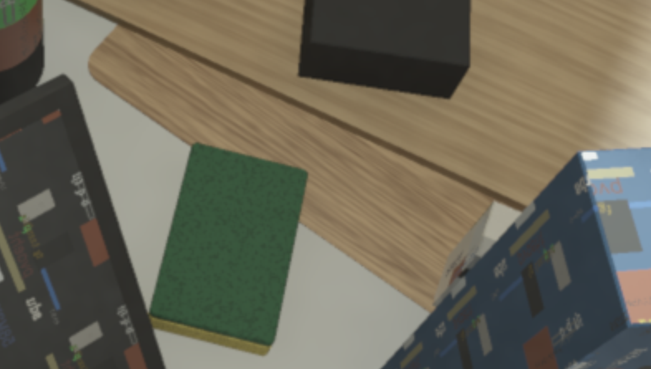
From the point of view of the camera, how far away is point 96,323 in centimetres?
48.7

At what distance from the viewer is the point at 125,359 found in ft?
1.669

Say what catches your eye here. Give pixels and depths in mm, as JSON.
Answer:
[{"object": "box", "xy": [386, 10], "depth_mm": 629}]

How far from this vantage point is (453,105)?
65.9cm

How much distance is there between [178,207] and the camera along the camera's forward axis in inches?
22.92

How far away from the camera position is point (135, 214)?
23.74 inches

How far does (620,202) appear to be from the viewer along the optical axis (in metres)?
0.327
